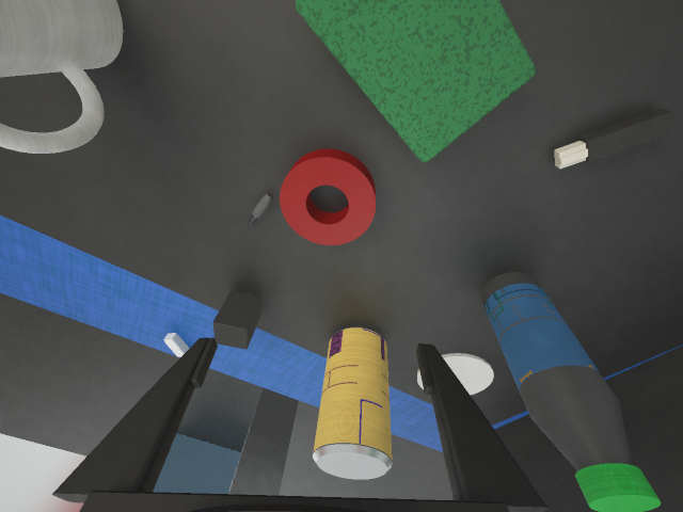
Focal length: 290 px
Query: How far does the block at x=237, y=320 lie from the point of view of this shot? No need to be exact. Reply in plain English.
Result: 274 millimeters or so.
Query: What depth does the camera see the coaster at x=467, y=371 at? No need to be exact. Reply in plain English.
Result: Roughly 343 millimeters.
Query: Which object has the greater depth, the bottle at x=566, y=394 or the can at x=354, y=408? Reply in plain English.
Result: The can is the farther one.
Query: Determine the distance from the coaster at x=467, y=371 to the spot at pixel x=42, y=196. No need to be exact. Reply in plain English.
Result: Somewhere around 462 millimeters.
Query: Depth to the sponge at x=425, y=61, please. No need to be exact. Reply in plain English.
Result: The depth is 149 millimeters.
Query: How far into the scene is the plug at x=260, y=207, counting from the camera? No need to be exact. Reply in plain English.
Result: Depth: 232 millimeters.
Query: Where along the depth axis is the spot at pixel x=98, y=69, counting from the camera? No need to be exact. Reply in plain English.
Result: Close to 191 millimeters.
